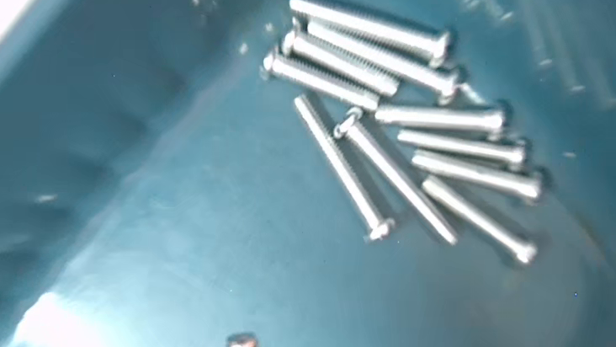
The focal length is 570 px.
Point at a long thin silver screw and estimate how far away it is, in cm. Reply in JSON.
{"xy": [379, 224], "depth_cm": 15.8}
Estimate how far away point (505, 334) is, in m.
0.157
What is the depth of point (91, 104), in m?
0.131
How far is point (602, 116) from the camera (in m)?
0.132
